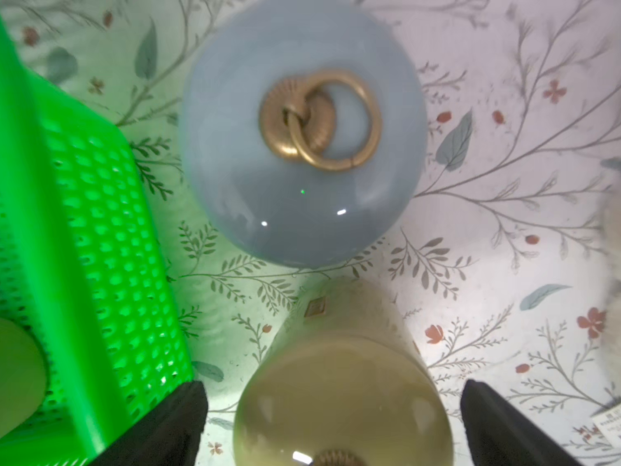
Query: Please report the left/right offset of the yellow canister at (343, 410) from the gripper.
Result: Right: 0.1 inches
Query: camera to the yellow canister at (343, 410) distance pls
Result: Roughly 3.4 inches
